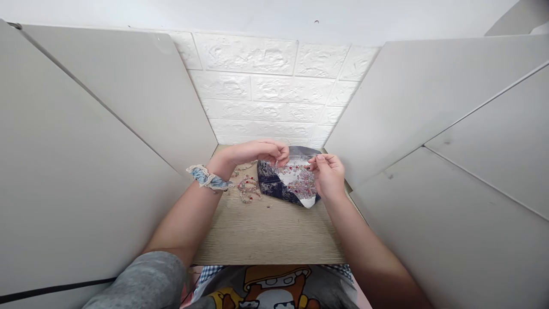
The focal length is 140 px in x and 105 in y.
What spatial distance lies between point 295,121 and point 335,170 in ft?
0.79

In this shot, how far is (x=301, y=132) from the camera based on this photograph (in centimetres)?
45.7

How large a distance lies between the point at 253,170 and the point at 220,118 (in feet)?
0.75

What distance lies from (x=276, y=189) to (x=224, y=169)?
15.9 centimetres

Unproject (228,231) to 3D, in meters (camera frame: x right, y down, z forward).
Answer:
(-0.088, 0.202, 0.275)

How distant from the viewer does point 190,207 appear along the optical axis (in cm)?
20.7

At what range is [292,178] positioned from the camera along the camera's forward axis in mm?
392

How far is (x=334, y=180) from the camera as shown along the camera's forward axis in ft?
0.80

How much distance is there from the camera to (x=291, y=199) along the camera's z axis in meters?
0.32

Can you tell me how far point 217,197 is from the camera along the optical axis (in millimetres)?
233

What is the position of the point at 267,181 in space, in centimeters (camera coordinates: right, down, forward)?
(-1.3, 8.7, 34.5)

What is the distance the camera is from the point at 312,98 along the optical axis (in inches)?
13.82

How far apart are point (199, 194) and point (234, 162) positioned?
0.08 m

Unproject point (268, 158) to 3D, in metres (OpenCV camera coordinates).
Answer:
(-0.009, 0.010, 0.269)

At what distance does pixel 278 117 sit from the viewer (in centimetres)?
40.4

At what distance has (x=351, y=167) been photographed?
34.2 centimetres

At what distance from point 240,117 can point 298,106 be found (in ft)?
0.56

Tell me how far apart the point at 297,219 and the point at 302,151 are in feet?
0.81
